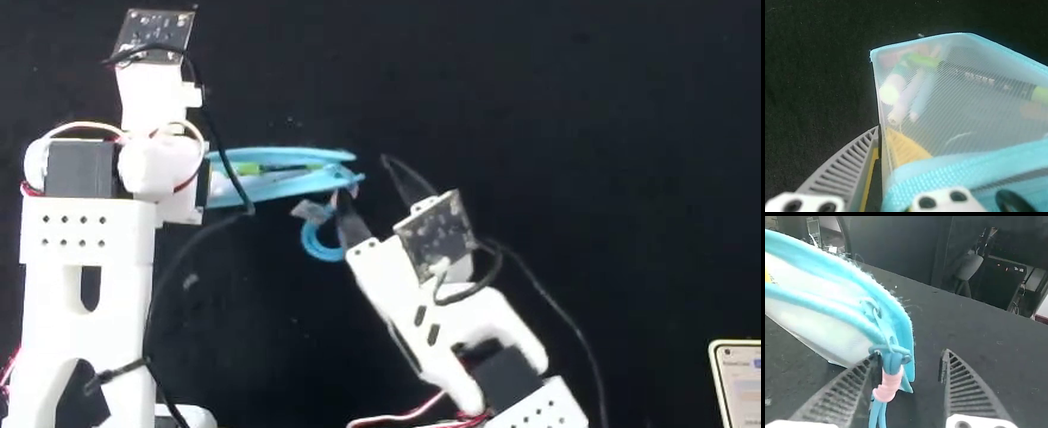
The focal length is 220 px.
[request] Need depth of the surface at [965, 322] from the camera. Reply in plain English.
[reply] 38.2 centimeters or so.
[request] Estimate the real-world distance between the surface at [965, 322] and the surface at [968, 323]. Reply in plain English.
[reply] 0.6 centimeters
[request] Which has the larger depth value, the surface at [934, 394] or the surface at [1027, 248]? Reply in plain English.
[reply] Looks like the surface at [1027, 248].
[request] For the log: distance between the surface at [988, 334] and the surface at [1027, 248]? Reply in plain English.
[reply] I'd say 106.4 centimeters.
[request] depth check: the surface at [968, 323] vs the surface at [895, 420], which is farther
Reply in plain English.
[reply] The surface at [968, 323], I'd say.
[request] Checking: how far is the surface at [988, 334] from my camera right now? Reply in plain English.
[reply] Maybe 36.7 centimeters.
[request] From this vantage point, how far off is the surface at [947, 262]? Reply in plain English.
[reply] The depth is 65.9 centimeters.
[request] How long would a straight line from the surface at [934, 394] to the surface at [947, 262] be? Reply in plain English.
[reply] roughly 47.6 centimeters
